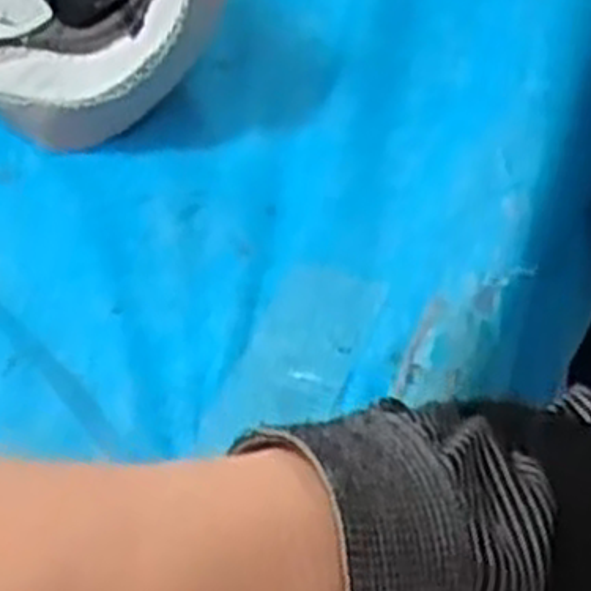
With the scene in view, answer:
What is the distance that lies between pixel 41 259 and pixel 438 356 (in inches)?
7.27

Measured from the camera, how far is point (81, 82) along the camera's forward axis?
1.939ft

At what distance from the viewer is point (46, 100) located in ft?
1.93

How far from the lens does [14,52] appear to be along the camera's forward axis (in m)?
0.62

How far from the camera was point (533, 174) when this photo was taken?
1.746ft

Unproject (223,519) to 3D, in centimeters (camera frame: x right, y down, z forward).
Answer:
(-1.4, 4.4, 24.6)

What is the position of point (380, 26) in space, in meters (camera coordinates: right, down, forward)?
(0.046, -0.146, 0.649)

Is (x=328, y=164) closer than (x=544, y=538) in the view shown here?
No

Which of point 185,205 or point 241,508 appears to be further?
point 185,205

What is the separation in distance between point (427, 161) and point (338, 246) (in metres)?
0.07

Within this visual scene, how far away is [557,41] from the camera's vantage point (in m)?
0.61

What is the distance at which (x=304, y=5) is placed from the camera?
675 mm

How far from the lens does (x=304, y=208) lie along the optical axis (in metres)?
0.55

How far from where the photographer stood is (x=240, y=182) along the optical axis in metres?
0.56

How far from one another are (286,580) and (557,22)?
453 mm

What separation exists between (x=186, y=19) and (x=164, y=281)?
0.436 feet

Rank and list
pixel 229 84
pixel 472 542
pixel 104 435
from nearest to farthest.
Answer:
1. pixel 472 542
2. pixel 104 435
3. pixel 229 84

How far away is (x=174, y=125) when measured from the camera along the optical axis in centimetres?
60.6

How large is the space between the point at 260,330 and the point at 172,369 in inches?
1.54

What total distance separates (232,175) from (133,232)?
5.4cm

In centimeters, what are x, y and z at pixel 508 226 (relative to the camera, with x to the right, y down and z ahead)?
(9.1, -3.0, 51.4)

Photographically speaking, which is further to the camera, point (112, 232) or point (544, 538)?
point (112, 232)

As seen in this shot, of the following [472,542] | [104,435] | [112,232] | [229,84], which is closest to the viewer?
[472,542]
